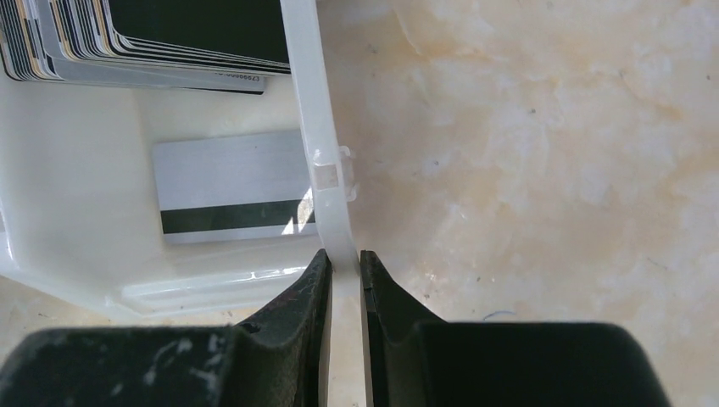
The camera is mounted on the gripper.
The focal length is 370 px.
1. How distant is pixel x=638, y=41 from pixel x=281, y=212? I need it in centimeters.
19.9 centimeters
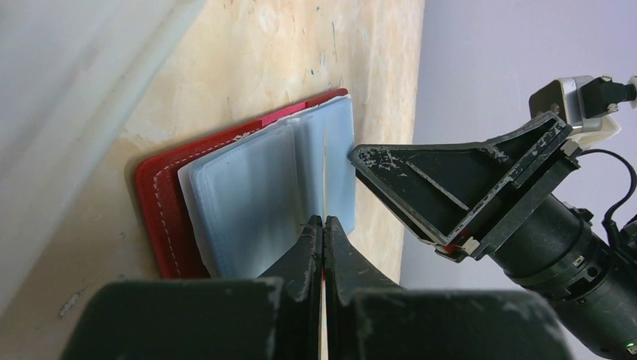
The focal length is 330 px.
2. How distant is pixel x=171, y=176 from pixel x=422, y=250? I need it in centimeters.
60.4 centimeters
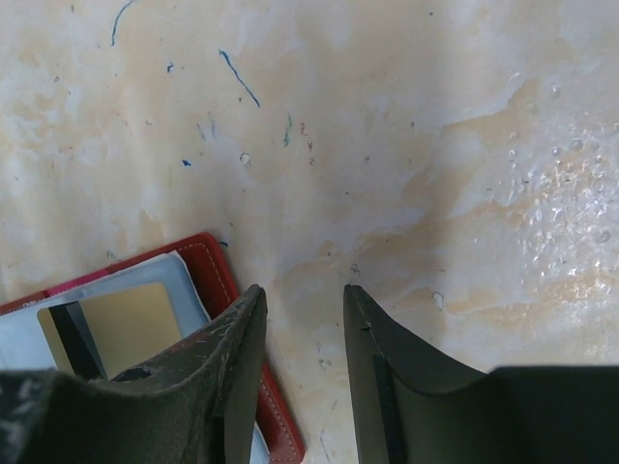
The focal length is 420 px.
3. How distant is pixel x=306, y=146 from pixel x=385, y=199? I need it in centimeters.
3.3 centimeters
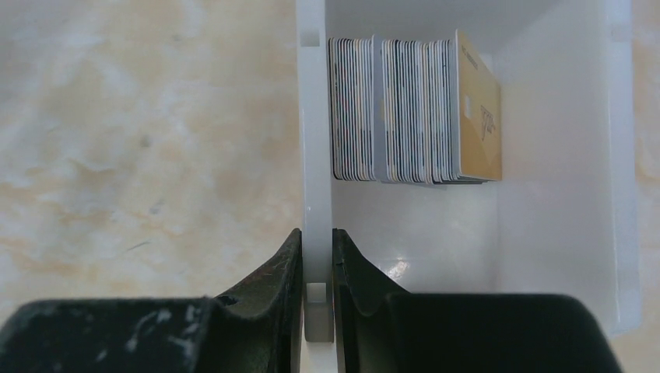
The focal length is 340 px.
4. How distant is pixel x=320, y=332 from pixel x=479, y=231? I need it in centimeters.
12.2 centimeters
